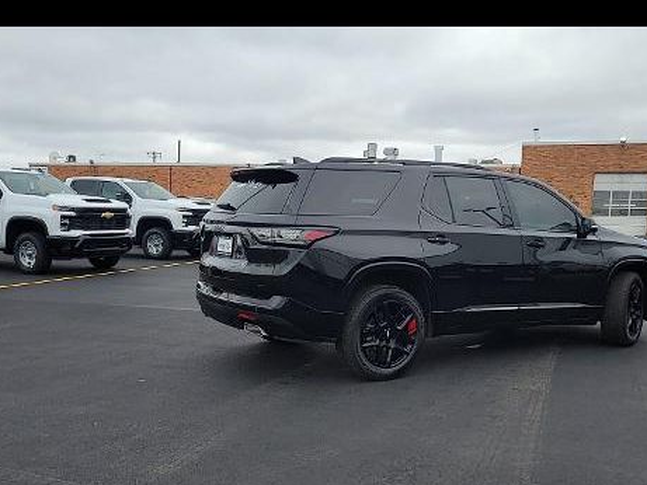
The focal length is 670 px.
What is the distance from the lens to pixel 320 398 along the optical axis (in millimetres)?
5200

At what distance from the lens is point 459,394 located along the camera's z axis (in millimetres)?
5333

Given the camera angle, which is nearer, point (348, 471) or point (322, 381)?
point (348, 471)

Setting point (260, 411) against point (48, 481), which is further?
point (260, 411)

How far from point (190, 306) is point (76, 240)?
14.4 ft

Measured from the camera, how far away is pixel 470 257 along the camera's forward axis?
242 inches

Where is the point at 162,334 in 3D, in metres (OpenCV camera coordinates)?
(-1.84, 1.05, 7.71)

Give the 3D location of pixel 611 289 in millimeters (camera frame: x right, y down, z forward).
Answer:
(3116, 507, 7168)

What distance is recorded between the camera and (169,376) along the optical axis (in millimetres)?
5845

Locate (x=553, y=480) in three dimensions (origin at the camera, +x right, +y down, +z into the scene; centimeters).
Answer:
(127, 131, 360)

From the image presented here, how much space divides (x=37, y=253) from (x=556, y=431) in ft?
37.2

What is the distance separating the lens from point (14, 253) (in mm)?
13662

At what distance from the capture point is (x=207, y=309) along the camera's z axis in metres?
6.17

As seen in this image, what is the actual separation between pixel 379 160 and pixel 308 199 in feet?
3.00

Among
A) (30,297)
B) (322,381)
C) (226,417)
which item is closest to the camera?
(226,417)

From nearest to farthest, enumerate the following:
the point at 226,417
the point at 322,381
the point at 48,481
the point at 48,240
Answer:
the point at 48,481
the point at 226,417
the point at 322,381
the point at 48,240

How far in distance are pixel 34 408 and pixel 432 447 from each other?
289cm

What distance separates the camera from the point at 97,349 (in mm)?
6877

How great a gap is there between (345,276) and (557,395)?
6.44ft

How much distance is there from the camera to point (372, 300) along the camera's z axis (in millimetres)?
5688

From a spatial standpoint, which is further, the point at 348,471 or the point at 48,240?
the point at 48,240

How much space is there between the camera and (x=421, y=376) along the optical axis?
591 centimetres

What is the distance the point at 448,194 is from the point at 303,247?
160cm
